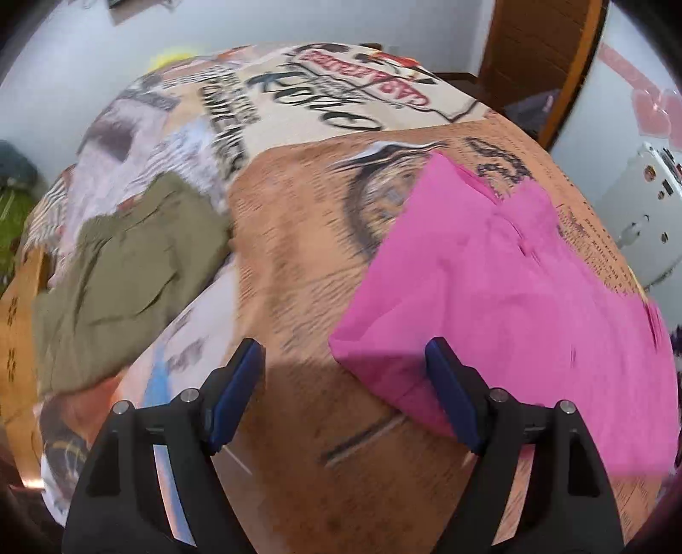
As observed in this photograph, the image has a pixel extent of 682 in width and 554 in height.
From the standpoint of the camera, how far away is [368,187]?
0.607 feet

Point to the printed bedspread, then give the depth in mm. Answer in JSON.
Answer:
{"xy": [298, 255], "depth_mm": 150}

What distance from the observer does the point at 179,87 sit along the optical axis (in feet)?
0.99

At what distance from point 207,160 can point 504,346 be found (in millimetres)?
358

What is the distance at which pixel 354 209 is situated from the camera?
0.570ft

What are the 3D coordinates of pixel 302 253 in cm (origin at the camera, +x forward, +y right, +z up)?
(15.1, -2.3, 1.3)

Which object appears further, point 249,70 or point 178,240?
point 249,70

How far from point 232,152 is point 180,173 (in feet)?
0.42

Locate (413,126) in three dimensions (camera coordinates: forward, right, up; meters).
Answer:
(0.250, 0.078, 0.164)

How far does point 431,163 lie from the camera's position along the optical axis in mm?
181

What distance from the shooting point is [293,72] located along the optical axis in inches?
13.06

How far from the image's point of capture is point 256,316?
12.8cm

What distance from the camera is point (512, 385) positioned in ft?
0.32

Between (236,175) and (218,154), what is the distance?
7.5 cm

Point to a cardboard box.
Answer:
(16, 319)

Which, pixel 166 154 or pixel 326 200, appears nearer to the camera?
pixel 326 200

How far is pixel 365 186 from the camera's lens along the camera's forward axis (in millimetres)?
185

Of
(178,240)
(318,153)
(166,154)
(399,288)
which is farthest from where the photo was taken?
(166,154)

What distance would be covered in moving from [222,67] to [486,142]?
18.54 inches

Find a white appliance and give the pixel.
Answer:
(640, 213)
